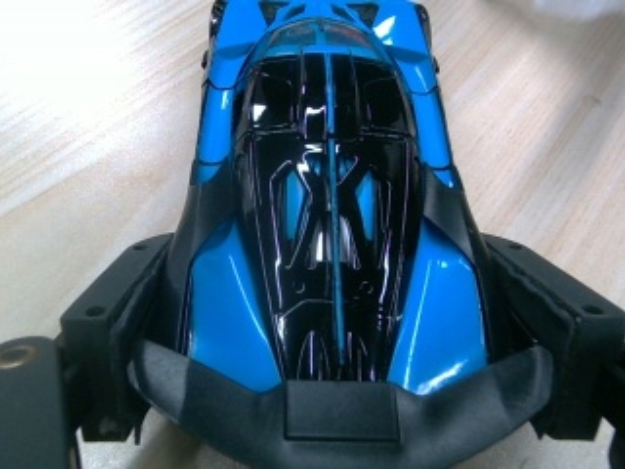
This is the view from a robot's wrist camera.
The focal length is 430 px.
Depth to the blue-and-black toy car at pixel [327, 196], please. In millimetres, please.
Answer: 85 millimetres
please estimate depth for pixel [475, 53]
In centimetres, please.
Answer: 16.2 centimetres
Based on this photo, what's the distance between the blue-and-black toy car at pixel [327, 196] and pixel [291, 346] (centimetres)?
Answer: 3.0 centimetres
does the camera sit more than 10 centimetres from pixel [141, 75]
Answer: Yes
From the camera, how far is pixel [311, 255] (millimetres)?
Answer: 82 millimetres
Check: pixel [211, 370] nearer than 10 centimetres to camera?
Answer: Yes
